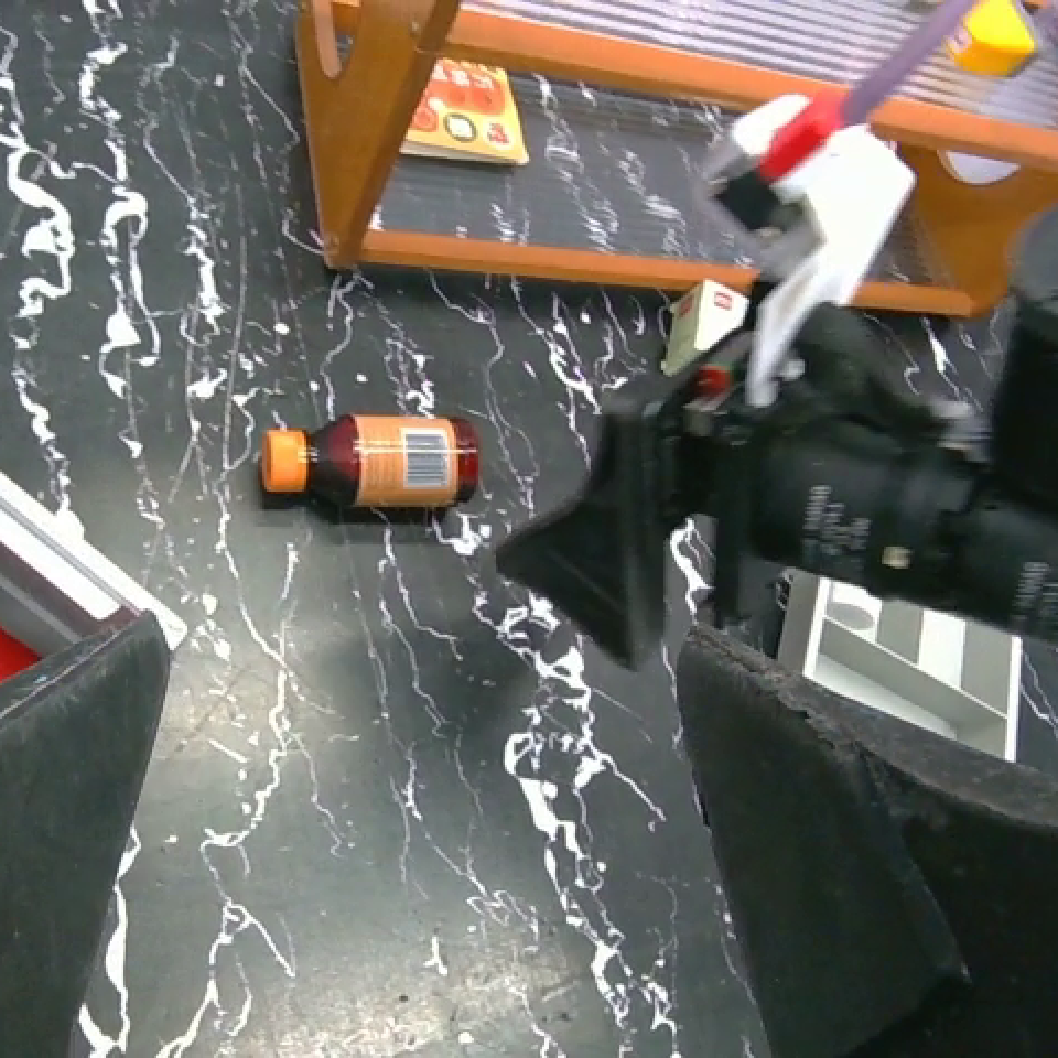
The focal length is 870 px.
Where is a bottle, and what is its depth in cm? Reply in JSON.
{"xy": [366, 461], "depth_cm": 39.5}
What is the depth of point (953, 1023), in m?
0.072
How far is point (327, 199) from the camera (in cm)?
46.5
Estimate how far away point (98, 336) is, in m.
0.417
